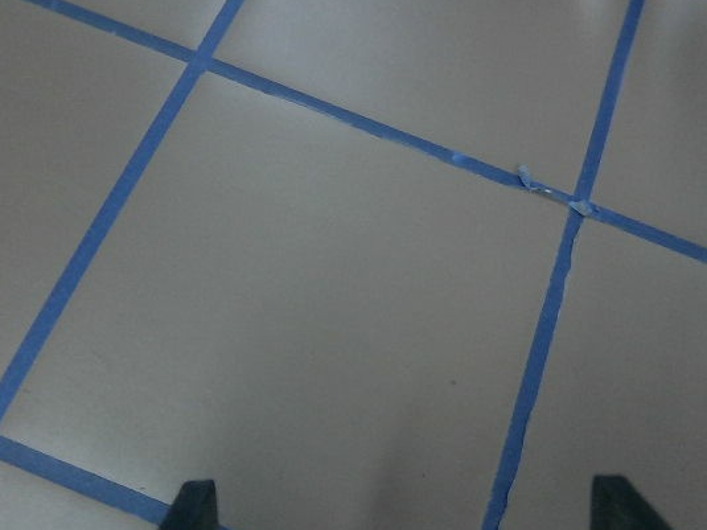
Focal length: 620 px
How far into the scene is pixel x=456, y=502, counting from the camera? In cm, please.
~31.5 centimeters
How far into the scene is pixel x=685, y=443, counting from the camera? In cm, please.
~33.9 centimeters
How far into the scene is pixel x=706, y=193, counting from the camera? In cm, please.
~38.9 centimeters
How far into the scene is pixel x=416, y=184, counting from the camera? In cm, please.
~36.6 centimeters
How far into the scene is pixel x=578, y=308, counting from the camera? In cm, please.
~35.5 centimeters
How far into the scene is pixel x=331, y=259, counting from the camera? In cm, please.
~34.6 centimeters
